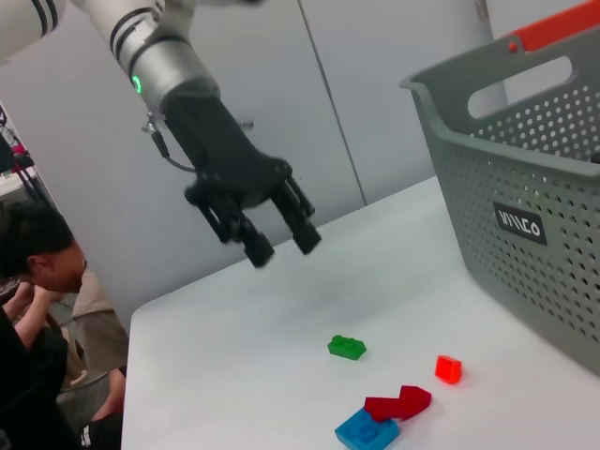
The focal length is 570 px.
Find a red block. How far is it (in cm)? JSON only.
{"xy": [448, 369], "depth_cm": 42.4}
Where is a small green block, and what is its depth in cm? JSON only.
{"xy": [347, 347], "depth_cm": 50.1}
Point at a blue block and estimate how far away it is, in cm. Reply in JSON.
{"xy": [359, 433], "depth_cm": 39.4}
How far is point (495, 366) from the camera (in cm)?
42.8
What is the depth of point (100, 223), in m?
0.769
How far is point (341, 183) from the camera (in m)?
0.850
